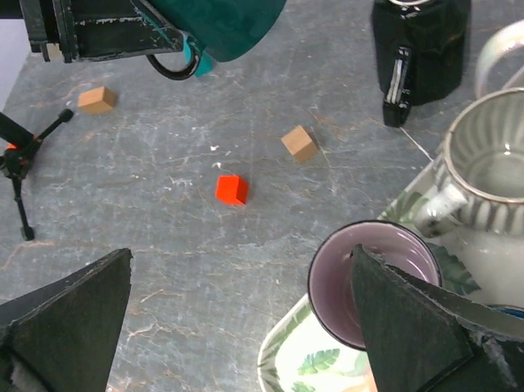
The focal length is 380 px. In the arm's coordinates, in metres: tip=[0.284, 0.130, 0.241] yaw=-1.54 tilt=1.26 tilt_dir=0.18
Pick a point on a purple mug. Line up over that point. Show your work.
Purple mug: pixel (384, 237)
Spot straight below the gripper: (328, 298)
Gap right in the image ≈ 0.044 m
Gap up in the image ≈ 0.040 m
Image right, in the arm's axes = (cos(yaw), sin(yaw)) = (cos(-1.54), sin(-1.54)) = (0.031, -1.000)
Image up, in the arm's axes = (-sin(yaw), cos(yaw)) = (1.000, 0.031)
Move = gap right * image right + gap up * image up = 0.044 * (0.031, -1.000) + 0.040 * (1.000, 0.031) = (0.041, -0.043) m
Target = tip + move = (0.284, 0.130) + (0.041, -0.043) = (0.325, 0.087) m
Length of the move = sqrt(0.041^2 + (-0.043)^2) = 0.059 m
Lined up already (within 0.02 m)? 0.059 >= 0.02, so no
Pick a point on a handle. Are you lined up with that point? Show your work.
Handle: pixel (398, 96)
Spot straight below the gripper: (328, 298)
Gap right in the image ≈ 0.068 m
Gap up in the image ≈ 0.169 m
Image right, in the arm's axes = (cos(yaw), sin(yaw)) = (cos(-1.54), sin(-1.54)) = (0.031, -1.000)
Image up, in the arm's axes = (-sin(yaw), cos(yaw)) = (1.000, 0.031)
Move = gap right * image right + gap up * image up = 0.068 * (0.031, -1.000) + 0.169 * (1.000, 0.031) = (0.171, -0.063) m
Target = tip + move = (0.284, 0.130) + (0.171, -0.063) = (0.455, 0.067) m
Length of the move = sqrt(0.171^2 + (-0.063)^2) = 0.182 m
Lined up (within 0.02 m)? 0.182 >= 0.02, so no
